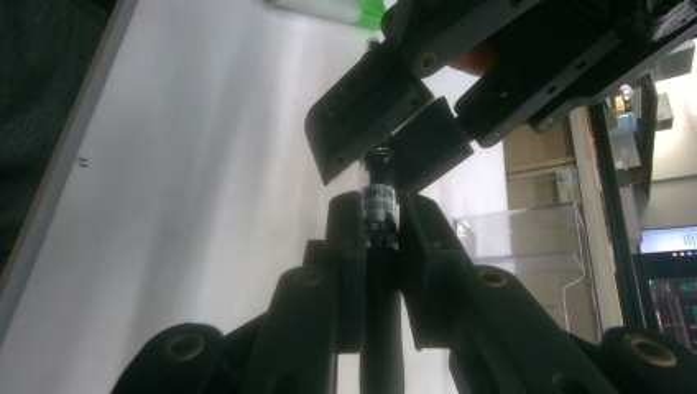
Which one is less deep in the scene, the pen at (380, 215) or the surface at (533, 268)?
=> the pen at (380, 215)
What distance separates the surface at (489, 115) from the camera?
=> approximately 126 mm
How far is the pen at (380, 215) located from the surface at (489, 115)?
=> approximately 64 mm
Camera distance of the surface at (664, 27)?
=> approximately 100 mm
